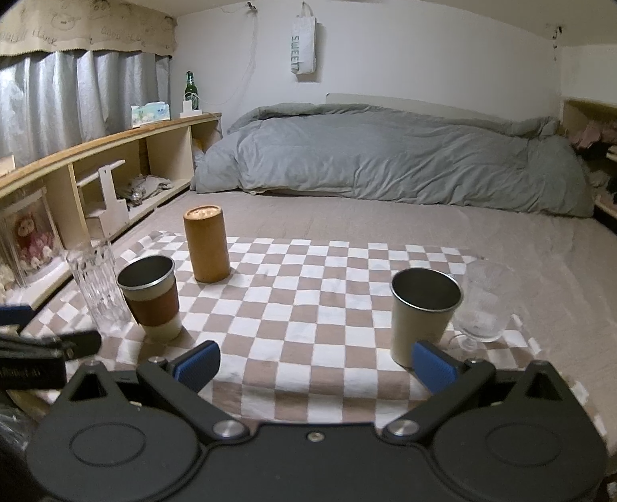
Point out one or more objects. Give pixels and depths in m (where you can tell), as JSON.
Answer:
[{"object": "brown sleeve", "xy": [152, 297], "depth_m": 0.328}, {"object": "cream metal cup", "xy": [422, 311], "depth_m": 0.279}, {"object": "stemmed glass", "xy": [482, 307]}]

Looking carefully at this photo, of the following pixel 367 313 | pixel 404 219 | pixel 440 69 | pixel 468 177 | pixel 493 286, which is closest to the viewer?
pixel 493 286

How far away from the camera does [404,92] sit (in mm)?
1295

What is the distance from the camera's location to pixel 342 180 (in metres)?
1.13

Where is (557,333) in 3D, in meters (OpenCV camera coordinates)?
(0.509, 0.161, 0.434)

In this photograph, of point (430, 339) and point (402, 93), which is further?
point (402, 93)

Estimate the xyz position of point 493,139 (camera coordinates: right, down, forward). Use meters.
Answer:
(0.873, -0.548, 1.160)

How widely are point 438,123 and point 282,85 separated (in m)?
0.79

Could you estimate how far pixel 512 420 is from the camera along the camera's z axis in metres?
0.05

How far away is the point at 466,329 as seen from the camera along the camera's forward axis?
1.014 feet

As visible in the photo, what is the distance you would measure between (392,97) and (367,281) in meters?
1.19

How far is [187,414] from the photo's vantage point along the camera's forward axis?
0.06 metres

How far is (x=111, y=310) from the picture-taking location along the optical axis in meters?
0.38

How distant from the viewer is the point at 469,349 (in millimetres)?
344

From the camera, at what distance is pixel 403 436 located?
51 mm

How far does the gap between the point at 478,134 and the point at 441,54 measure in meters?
0.46

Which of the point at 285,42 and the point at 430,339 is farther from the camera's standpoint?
the point at 285,42

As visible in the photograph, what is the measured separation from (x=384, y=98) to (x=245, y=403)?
1.45 m
